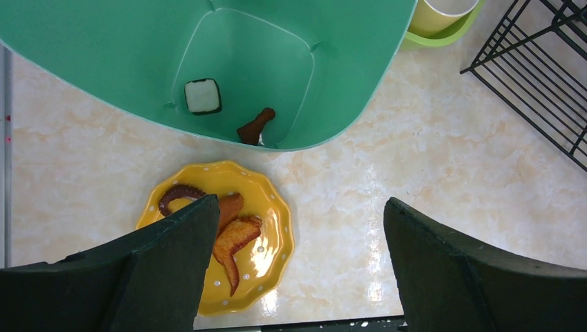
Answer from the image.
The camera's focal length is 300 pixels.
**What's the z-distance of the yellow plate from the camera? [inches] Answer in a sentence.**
The yellow plate lies at roughly 15 in from the camera.

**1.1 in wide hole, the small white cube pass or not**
no

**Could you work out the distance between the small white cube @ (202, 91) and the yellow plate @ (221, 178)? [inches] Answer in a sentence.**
The straight-line distance between the small white cube @ (202, 91) and the yellow plate @ (221, 178) is 4 in.

